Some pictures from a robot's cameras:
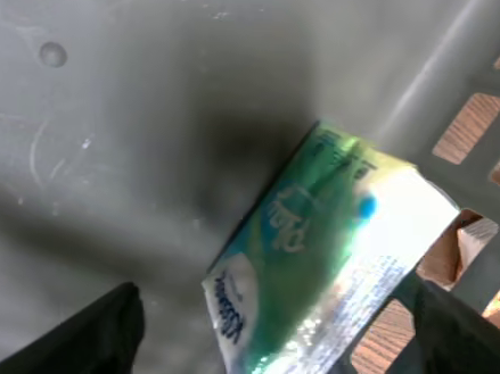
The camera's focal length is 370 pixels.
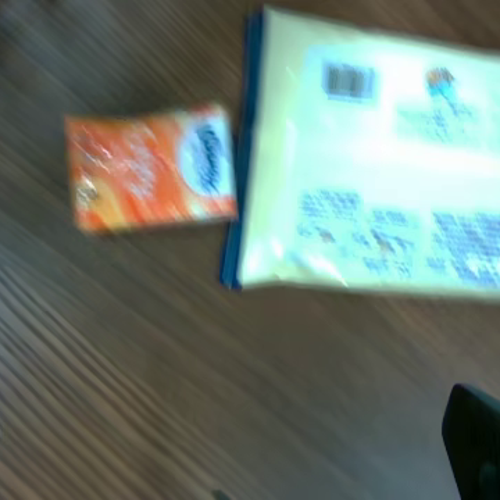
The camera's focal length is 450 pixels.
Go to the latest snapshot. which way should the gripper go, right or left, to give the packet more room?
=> Right
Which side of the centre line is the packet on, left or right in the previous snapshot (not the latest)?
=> Right
